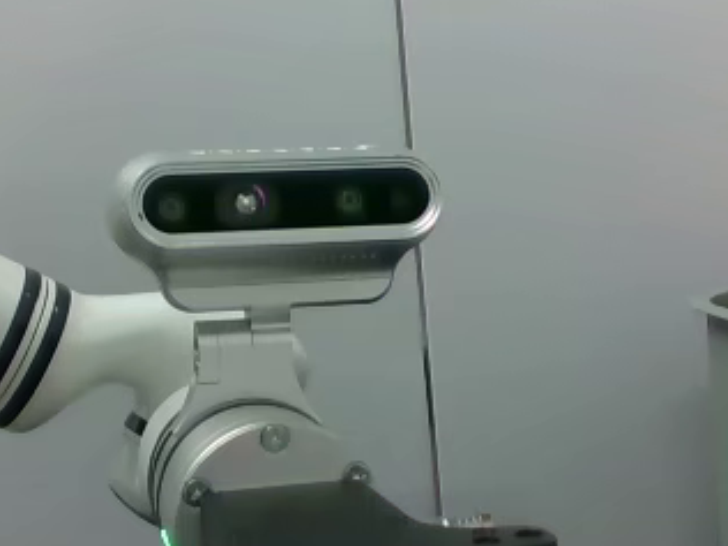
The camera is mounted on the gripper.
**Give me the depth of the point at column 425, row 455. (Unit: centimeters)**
About 80.0cm from the camera.

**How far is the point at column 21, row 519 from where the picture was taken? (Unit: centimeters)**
It's 77.1cm away.

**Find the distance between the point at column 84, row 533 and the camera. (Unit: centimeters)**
The point at column 84, row 533 sits about 77.7cm away.

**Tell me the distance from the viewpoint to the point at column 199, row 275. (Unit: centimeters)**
37.1cm.

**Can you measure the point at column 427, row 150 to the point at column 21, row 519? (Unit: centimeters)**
Looks like 30.4cm.

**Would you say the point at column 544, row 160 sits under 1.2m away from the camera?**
Yes

